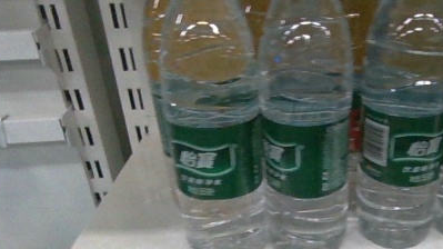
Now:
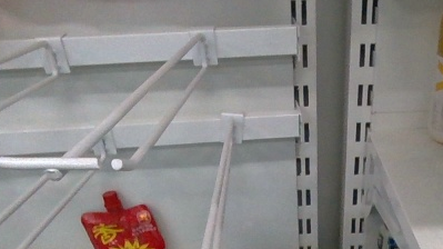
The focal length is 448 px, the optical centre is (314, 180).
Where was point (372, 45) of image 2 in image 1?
[130, 48]
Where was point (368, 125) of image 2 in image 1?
[146, 128]
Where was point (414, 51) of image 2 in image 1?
hidden
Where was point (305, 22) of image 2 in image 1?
[60, 27]
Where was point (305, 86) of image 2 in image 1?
[76, 90]
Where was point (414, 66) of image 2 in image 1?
hidden
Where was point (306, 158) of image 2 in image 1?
[96, 161]
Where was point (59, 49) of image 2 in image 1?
out of view
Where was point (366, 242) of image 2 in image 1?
hidden
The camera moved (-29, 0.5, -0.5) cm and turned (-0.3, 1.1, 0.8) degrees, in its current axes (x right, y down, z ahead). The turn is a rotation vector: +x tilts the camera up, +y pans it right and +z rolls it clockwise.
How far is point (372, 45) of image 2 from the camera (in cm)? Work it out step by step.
In image 1: (130, 48)
Lens distortion: small
Corrected for the turn = (130, 48) rotated by (0.3, -1.1, -0.8) degrees = (118, 47)
Parallax in x = 118 - 372 = -254 px
Pixels from centre = 118 - 314 = -196 px
Depth = (focal length · move right - pixels from centre · move ahead) / parallax = (448 · (-29) - (-196) · (-0.5)) / (-254) = (-12992 - 98) / (-254) = -13090 / (-254) = 51.5 cm
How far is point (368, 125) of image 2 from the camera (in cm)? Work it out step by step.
In image 1: (146, 128)
Lens distortion: small
Corrected for the turn = (146, 128) rotated by (0.3, -1.1, -0.8) degrees = (135, 128)
Parallax in x = 135 - 368 = -233 px
Pixels from centre = 135 - 314 = -179 px
Depth = (focal length · move right - pixels from centre · move ahead) / parallax = (448 · (-29) - (-179) · (-0.5)) / (-233) = (-12992 - 89.5) / (-233) = -13081.5 / (-233) = 56.1 cm
